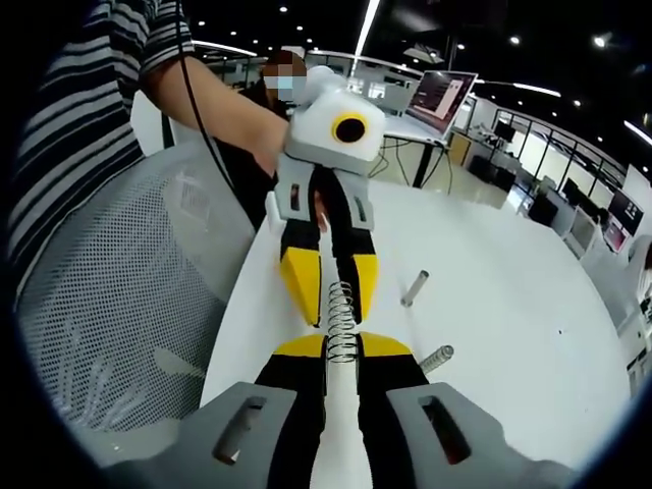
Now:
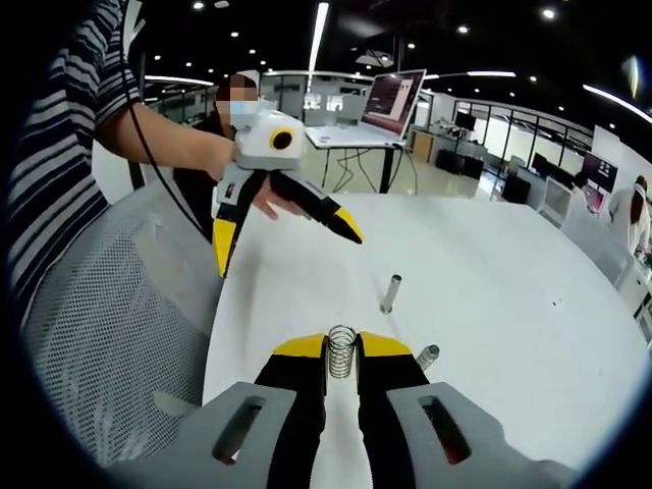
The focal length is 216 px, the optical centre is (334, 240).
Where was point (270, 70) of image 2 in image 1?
[316, 49]
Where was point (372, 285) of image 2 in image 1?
[396, 278]
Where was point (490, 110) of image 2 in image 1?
[530, 125]
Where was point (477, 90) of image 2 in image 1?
[520, 102]
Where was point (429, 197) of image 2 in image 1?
[461, 200]
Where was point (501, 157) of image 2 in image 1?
[534, 175]
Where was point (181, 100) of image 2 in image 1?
[222, 67]
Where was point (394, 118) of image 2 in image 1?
[439, 116]
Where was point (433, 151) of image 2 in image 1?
[468, 155]
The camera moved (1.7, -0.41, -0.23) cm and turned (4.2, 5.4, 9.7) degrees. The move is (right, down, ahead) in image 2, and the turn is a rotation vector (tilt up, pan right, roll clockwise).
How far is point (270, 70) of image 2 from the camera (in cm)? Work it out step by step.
In image 1: (316, 49)
Lens distortion: too large to triangulate
Estimated depth ≈ 379.5 cm
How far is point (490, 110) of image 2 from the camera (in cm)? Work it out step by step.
In image 1: (530, 125)
Lens distortion: too large to triangulate
Estimated depth ≈ 355.2 cm
